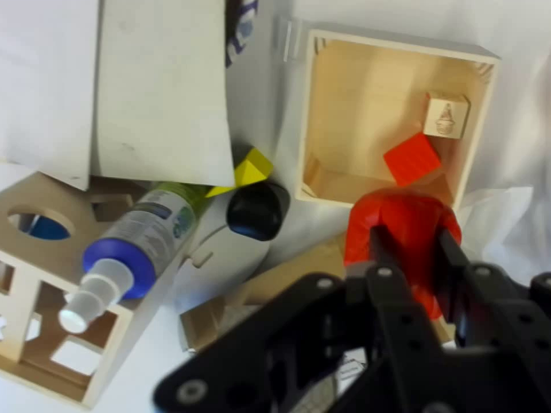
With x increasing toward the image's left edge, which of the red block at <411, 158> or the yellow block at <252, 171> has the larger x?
The yellow block.

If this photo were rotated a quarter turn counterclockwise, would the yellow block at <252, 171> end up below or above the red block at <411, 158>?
Below.

